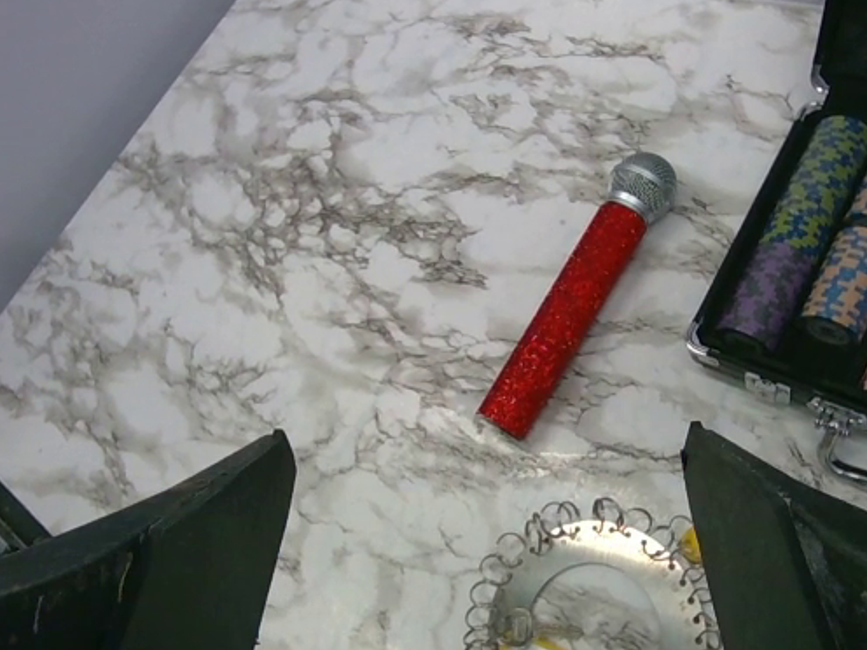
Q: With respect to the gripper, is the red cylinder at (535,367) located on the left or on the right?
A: right
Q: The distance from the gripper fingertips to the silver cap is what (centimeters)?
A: roughly 38.5 cm
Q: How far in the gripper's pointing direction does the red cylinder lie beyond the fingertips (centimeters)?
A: roughly 21.9 cm
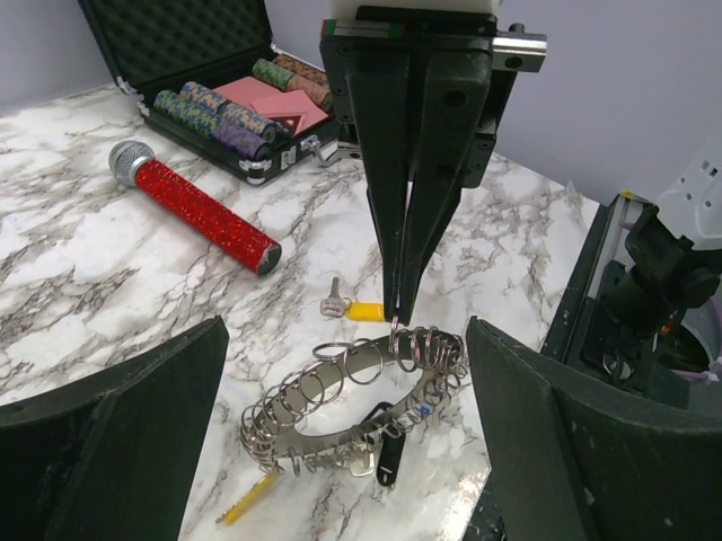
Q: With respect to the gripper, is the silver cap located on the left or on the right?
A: left
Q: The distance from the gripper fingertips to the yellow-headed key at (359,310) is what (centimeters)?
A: roughly 30.4 cm
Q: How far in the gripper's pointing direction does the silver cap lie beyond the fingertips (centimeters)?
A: roughly 32.9 cm
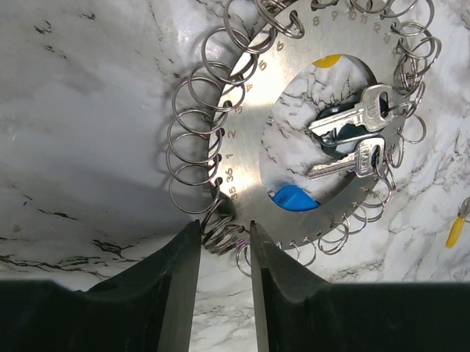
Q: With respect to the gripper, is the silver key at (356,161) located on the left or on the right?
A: right
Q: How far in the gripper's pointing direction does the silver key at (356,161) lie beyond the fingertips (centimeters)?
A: roughly 5.1 cm
